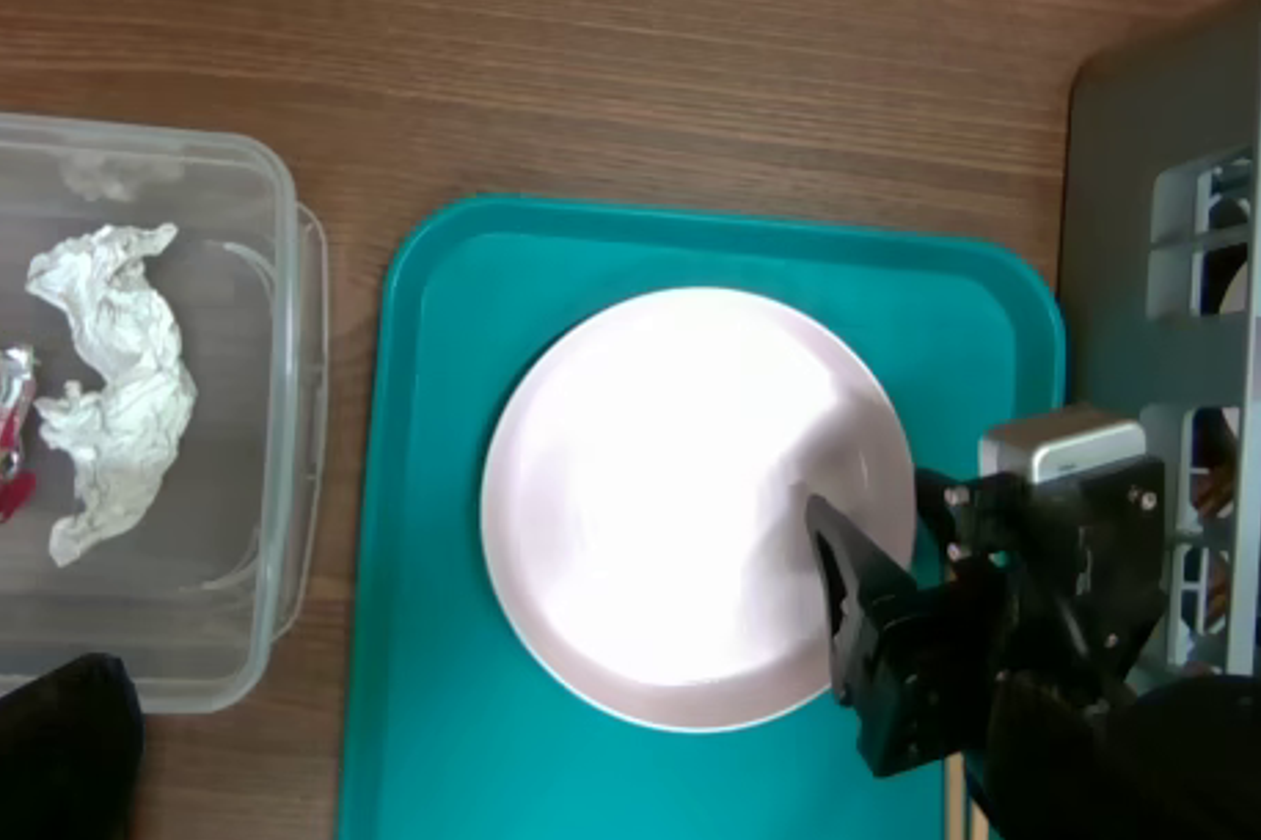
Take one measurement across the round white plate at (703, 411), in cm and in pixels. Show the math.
True size ≈ 18.6 cm
Edge pixels: (576, 690), (809, 320)
Size in pixels = √((809 - 576)² + (690 - 320)²) = 437 px
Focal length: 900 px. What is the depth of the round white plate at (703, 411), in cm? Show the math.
Depth = focal length × true size / size in pixels = 900 × 18.6 / 437 = 38.3 cm
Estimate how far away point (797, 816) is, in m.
0.397
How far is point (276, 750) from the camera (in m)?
0.383
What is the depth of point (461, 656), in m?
0.388
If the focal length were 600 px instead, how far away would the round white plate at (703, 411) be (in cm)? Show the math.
Depth = focal length × true size / size in pixels = 600 × 18.6 / 437 = 25.5 cm
